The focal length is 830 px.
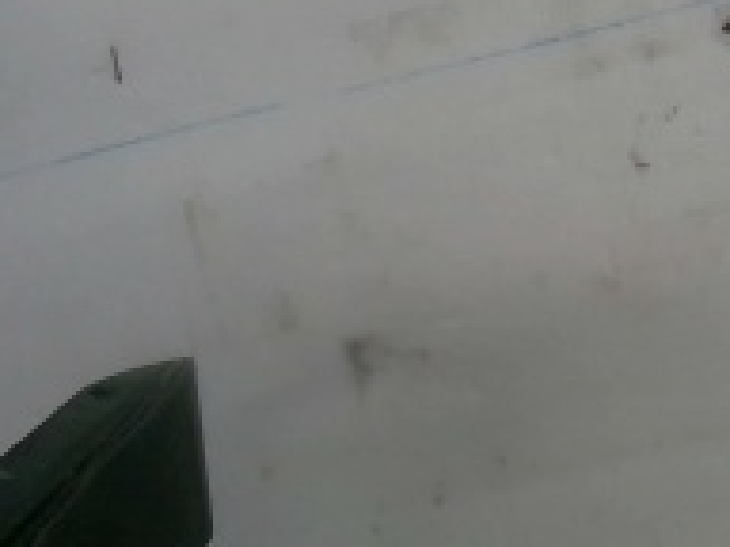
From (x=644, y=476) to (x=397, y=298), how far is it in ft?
0.157

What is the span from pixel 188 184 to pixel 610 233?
0.065 metres

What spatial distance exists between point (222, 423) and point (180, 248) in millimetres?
28

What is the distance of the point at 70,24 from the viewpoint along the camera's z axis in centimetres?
13.3

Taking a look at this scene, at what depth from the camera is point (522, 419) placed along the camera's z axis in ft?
0.411

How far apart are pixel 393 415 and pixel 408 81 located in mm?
51

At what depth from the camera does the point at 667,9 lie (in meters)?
0.124

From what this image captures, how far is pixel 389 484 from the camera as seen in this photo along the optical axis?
0.127 m

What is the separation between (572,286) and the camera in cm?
12.5

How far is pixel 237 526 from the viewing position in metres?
0.129

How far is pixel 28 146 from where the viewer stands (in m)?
0.133

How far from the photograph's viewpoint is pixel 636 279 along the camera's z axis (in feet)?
0.407

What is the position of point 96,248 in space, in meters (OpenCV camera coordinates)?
(-0.041, -0.003, 0.132)

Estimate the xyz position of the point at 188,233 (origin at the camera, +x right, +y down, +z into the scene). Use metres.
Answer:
(-0.027, -0.006, 0.131)

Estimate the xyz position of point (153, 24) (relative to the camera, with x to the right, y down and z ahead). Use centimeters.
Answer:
(-3.1, -3.7, 13.2)

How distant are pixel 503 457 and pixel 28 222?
0.082 meters

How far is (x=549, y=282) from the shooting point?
0.125 metres
